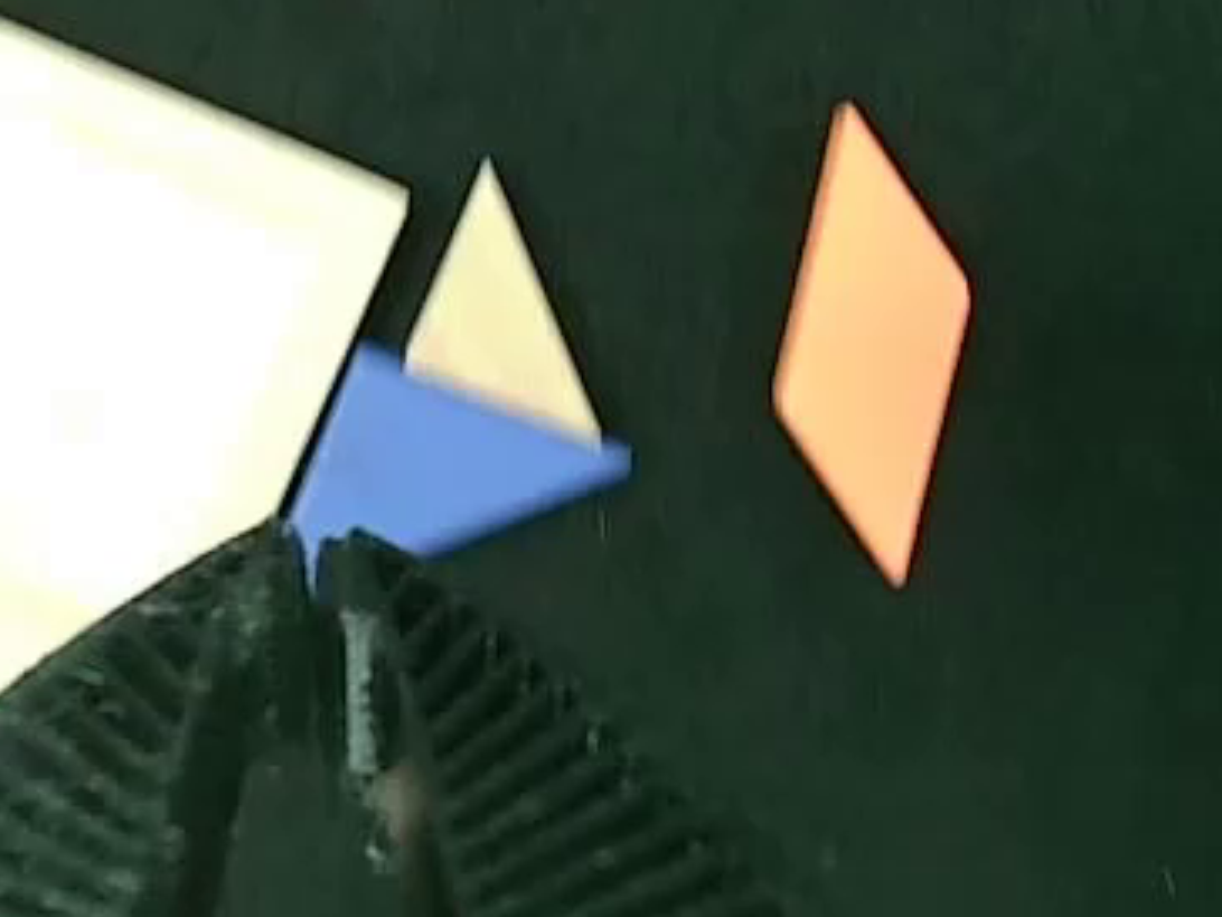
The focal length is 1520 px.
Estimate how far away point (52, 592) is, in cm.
25.7
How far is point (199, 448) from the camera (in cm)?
25.3
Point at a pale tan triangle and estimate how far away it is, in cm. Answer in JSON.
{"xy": [488, 340], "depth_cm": 24.3}
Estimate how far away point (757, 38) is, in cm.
24.3
